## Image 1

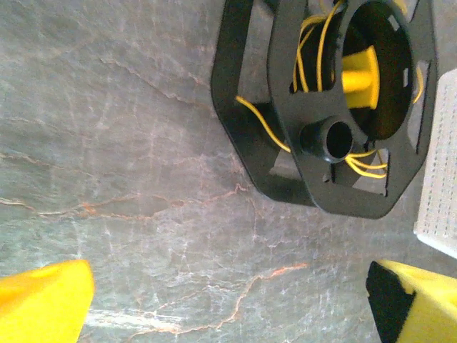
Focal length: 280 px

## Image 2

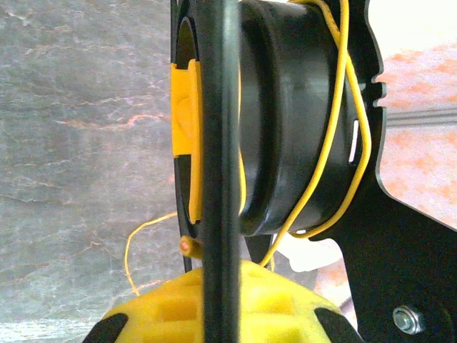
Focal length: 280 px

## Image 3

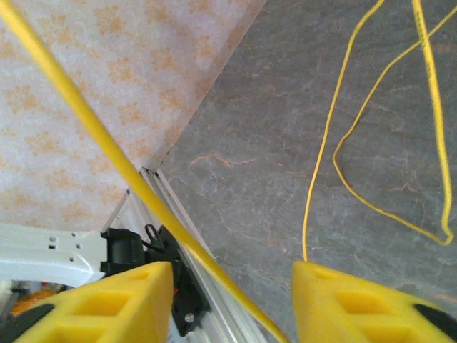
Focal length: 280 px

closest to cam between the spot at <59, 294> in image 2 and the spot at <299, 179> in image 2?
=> The spot at <299, 179> in image 2
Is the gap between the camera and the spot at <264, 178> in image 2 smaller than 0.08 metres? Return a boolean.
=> False
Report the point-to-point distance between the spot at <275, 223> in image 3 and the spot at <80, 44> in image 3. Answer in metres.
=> About 0.485 metres
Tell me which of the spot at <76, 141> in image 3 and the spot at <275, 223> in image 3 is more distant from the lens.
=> The spot at <76, 141> in image 3
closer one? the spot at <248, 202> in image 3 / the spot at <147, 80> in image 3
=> The spot at <248, 202> in image 3
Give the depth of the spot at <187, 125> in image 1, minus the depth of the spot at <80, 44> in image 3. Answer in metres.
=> -0.300 metres
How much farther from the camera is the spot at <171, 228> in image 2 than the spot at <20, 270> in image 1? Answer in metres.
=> 0.301 metres
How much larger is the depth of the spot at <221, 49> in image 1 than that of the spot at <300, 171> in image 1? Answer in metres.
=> About 0.034 metres
